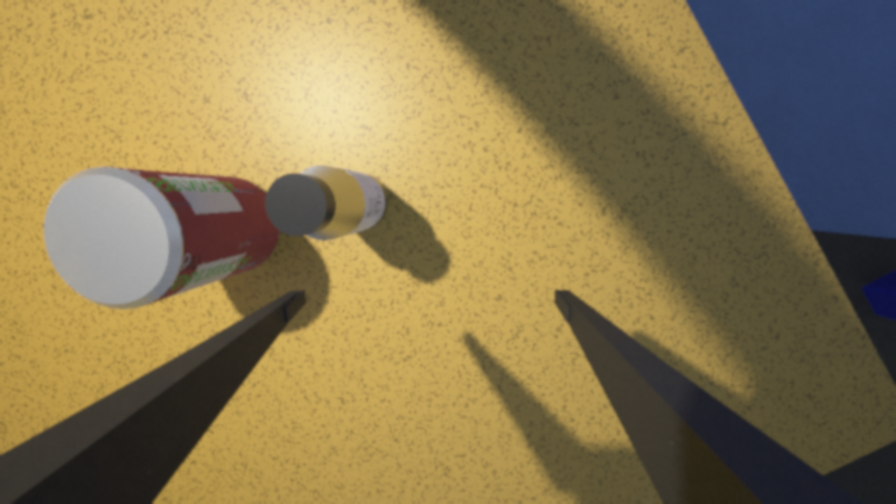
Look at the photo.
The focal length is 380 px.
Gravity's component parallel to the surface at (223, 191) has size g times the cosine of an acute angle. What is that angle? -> About 0°.
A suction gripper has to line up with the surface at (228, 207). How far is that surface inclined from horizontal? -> About 90°.
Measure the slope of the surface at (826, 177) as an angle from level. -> About 90°.
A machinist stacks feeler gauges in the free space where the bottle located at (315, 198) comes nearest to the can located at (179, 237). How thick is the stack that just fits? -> About 4.4 cm.
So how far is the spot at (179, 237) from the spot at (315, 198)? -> About 7.7 cm.
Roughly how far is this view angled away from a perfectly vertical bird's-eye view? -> About 9°.
